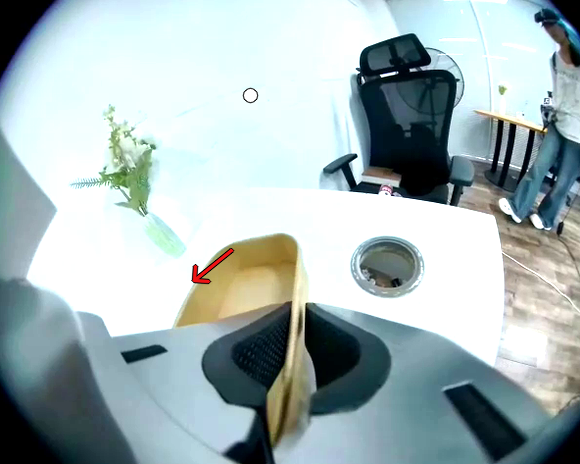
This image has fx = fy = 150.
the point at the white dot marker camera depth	16.5 inches
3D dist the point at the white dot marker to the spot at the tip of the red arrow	24.1 inches
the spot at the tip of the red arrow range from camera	9.4 inches
